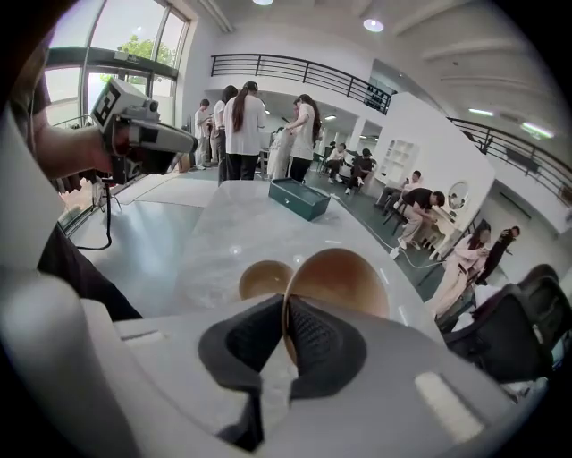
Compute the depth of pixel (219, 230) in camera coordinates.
roughly 0.4 meters
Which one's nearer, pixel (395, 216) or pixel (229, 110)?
pixel (229, 110)
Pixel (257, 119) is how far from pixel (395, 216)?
roughly 3.6 meters
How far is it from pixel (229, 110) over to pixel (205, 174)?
roughly 1.9 meters
